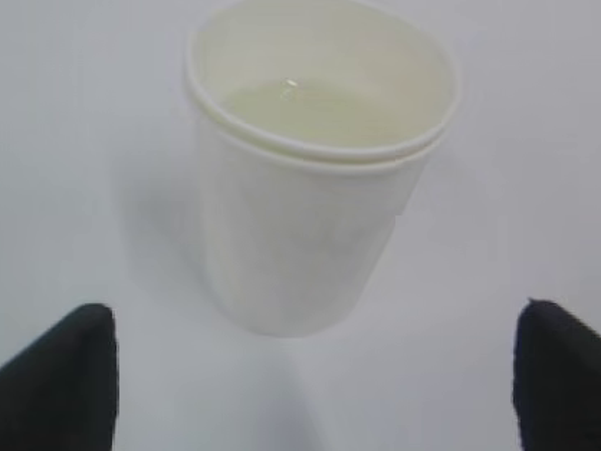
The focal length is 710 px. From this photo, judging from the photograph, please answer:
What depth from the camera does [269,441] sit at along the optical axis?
190mm

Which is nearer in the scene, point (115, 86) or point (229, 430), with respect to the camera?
point (229, 430)

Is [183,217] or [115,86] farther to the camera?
[115,86]

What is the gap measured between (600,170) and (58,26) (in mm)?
245

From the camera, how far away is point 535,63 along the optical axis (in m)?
0.346

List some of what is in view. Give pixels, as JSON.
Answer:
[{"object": "cup", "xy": [317, 184]}]

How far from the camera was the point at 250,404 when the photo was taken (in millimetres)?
198

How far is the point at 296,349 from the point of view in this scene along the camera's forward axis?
0.697 feet

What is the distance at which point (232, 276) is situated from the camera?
0.209 metres

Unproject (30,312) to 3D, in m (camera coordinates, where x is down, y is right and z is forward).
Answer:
(0.025, -0.079, 0.211)

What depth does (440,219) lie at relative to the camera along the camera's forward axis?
0.849ft

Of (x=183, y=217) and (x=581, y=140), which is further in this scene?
(x=581, y=140)

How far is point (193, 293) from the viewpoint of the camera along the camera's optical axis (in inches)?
8.77

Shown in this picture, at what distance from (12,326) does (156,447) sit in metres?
0.057

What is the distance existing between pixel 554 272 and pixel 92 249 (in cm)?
15.5

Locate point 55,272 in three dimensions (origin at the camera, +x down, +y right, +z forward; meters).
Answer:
(0.014, -0.076, 0.223)

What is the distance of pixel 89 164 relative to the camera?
0.849ft

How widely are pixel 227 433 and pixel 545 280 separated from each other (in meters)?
0.120
